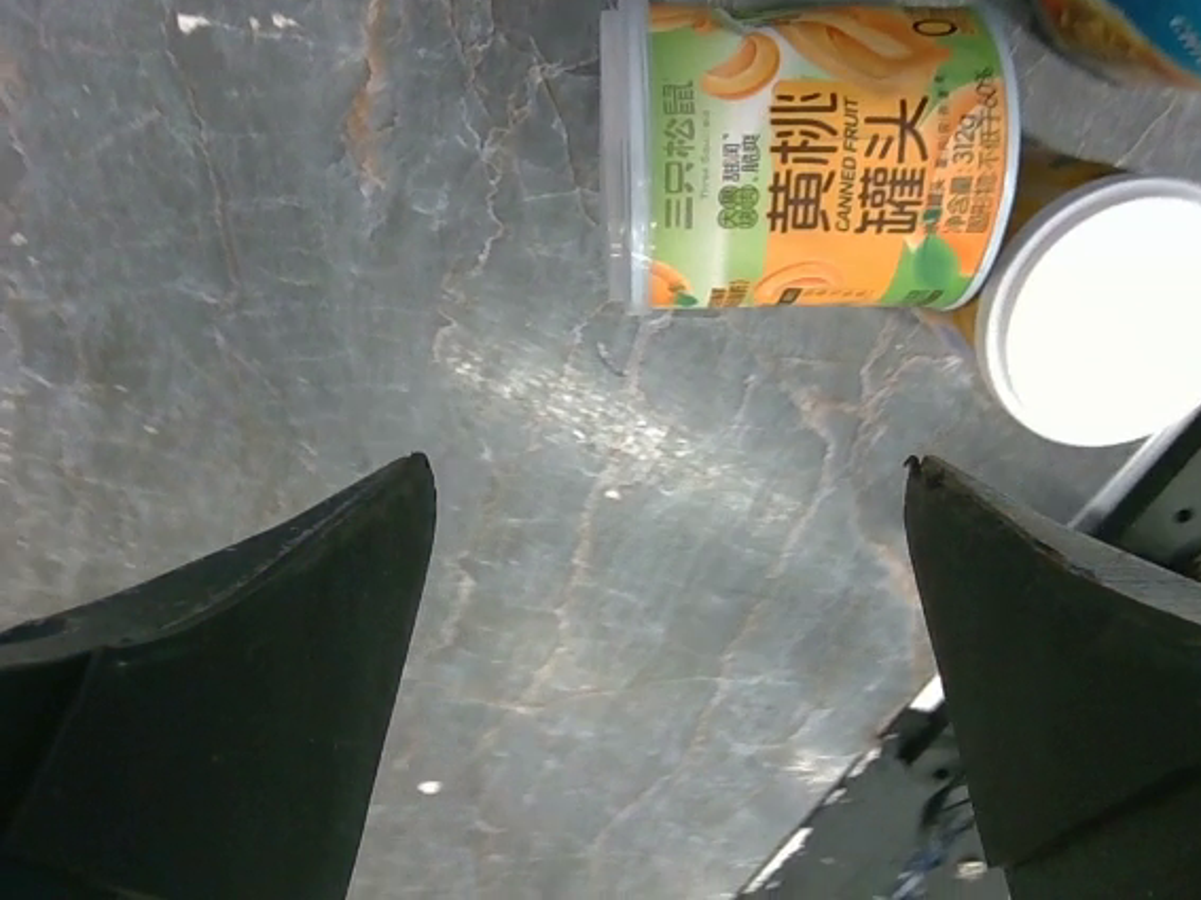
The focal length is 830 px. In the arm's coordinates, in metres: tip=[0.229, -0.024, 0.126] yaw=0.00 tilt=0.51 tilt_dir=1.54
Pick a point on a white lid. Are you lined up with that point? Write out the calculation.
White lid: at (1123, 301)
Going straight down, the gripper lands at: (663, 307)
Error right in the image ~ 0.105 m
Error up in the image ~ 0.021 m
Image right, in the arm's axes = (cos(yaw), sin(yaw)) = (cos(0.00), sin(0.00)) = (1.000, 0.000)
Image up, in the arm's axes = (-sin(yaw), cos(yaw)) = (0.000, 1.000)
Move = error right * image right + error up * image up = 0.105 * (1.000, 0.000) + 0.021 * (0.000, 1.000) = (0.105, 0.021) m
Target = tip + move = (0.229, -0.024) + (0.105, 0.021) = (0.334, -0.003) m
Length of the move = sqrt(0.105**2 + 0.021**2) = 0.107 m
Lined up (within 0.02 m)? 0.107 >= 0.02, so no
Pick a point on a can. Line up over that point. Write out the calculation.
Can: at (816, 157)
Going straight down, the gripper lands at: (663, 307)
Error right in the image ~ 0.032 m
Error up in the image ~ 0.053 m
Image right, in the arm's axes = (cos(yaw), sin(yaw)) = (cos(0.00), sin(0.00)) = (1.000, 0.000)
Image up, in the arm's axes = (-sin(yaw), cos(yaw)) = (0.000, 1.000)
Move = error right * image right + error up * image up = 0.032 * (1.000, 0.000) + 0.053 * (0.000, 1.000) = (0.032, 0.053) m
Target = tip + move = (0.229, -0.024) + (0.032, 0.053) = (0.261, 0.029) m
Length of the move = sqrt(0.032**2 + 0.053**2) = 0.062 m
Lined up before moving (within 0.02 m)? 0.062 >= 0.02, so no
